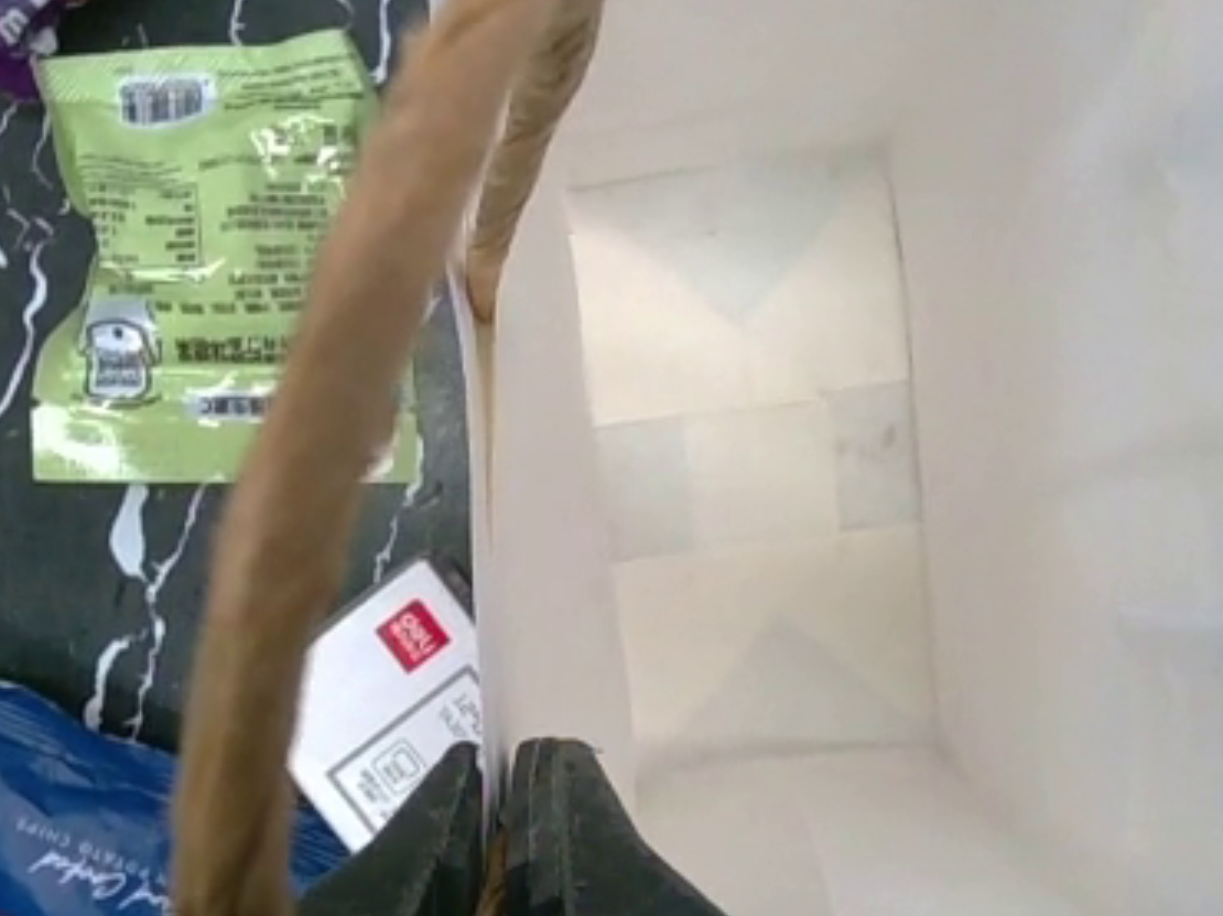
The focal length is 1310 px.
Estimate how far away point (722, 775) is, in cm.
31.7
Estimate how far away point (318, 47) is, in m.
0.30
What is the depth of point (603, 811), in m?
0.12
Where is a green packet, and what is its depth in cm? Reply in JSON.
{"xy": [206, 160], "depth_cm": 29.7}
